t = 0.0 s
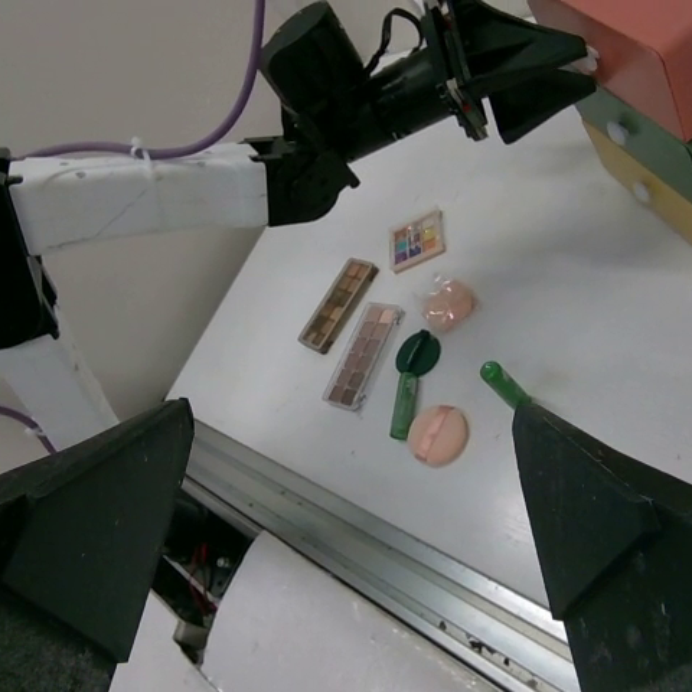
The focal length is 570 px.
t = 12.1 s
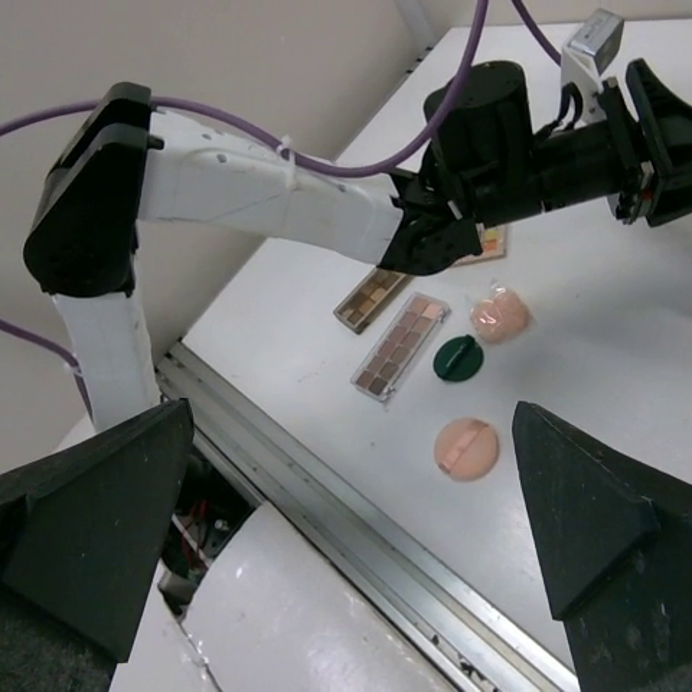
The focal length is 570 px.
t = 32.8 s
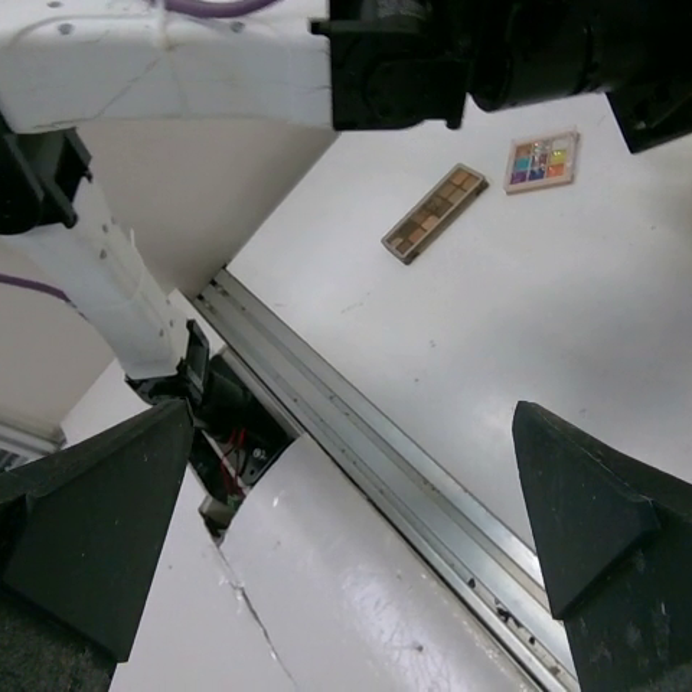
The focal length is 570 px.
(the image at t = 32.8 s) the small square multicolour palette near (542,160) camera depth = 59.6cm.
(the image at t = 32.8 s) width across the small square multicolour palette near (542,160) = 7.0cm.
